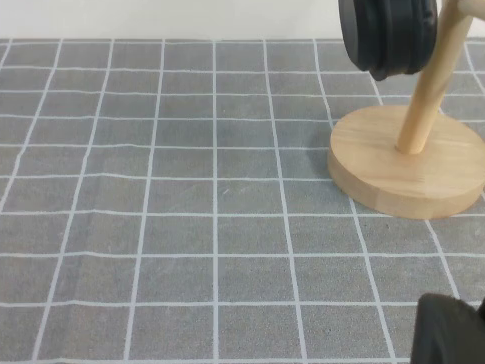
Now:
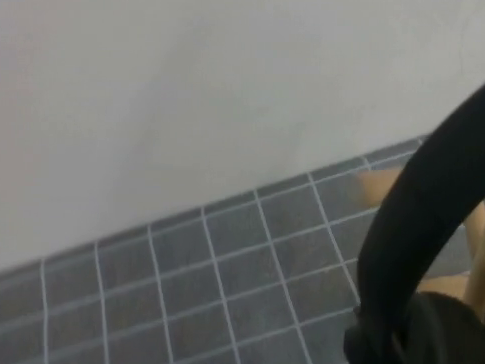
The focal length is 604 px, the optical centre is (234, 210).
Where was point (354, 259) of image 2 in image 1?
[334, 95]
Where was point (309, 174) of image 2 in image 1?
[314, 39]
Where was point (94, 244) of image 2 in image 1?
[111, 40]
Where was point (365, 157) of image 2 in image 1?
hidden
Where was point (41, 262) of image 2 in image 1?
[62, 37]
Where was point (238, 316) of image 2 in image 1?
[223, 105]
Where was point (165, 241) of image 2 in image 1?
[176, 49]
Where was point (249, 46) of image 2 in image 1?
out of view
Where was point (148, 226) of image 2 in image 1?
[163, 39]
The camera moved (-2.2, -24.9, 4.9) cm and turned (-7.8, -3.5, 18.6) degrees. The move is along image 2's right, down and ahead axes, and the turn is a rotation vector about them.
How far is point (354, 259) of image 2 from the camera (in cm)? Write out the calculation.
Match in image 1: (334, 95)
Lens distortion: small
With the camera's turn undone = (334, 95) rotated by (7.8, 3.5, -18.6) degrees = (319, -27)
Shift in y = -27 - 259 = -286 px
Pixels from centre = -27 - 210 = -237 px
Depth = (focal length · move down - pixels from centre · move ahead) / shift = (604 · (-24.9) - (-237) · 4.9) / (-286) = (-15039.6 - (-1161.3)) / (-286) = -13878.3 / (-286) = 48.5 cm
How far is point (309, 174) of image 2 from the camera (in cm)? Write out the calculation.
Match in image 1: (314, 39)
Lens distortion: small
With the camera's turn undone = (314, 39) rotated by (7.8, 3.5, -18.6) degrees = (280, -78)
Shift in y = -78 - 174 = -252 px
Pixels from centre = -78 - 210 = -288 px
Depth = (focal length · move down - pixels from centre · move ahead) / shift = (604 · (-24.9) - (-288) · 4.9) / (-252) = (-15039.6 - (-1411.2)) / (-252) = -13628.4 / (-252) = 54.1 cm
